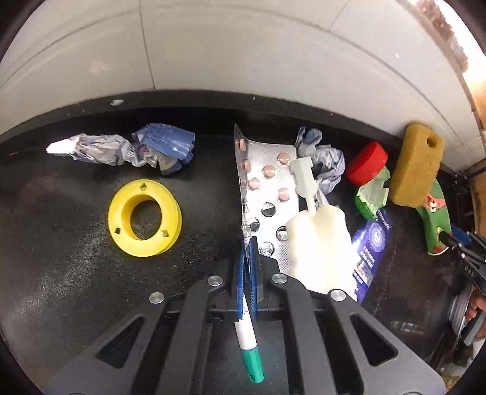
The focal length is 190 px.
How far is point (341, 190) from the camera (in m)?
0.182
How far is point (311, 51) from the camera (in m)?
0.099
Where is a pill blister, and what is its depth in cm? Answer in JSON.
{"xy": [267, 183], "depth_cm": 13.6}
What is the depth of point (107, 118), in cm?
12.0
